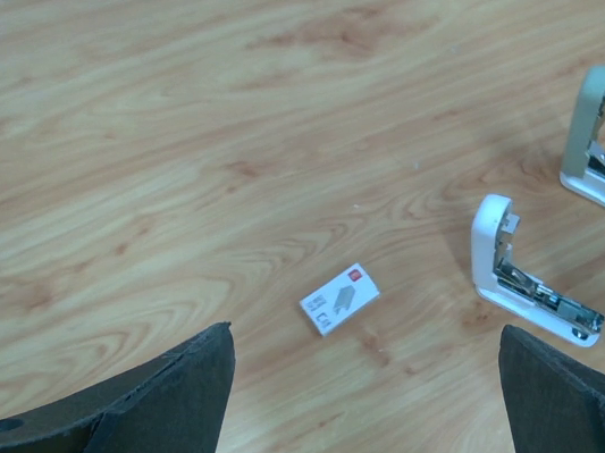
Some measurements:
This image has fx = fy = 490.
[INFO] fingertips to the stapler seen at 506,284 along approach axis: 147 millimeters
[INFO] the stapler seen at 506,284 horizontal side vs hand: Right
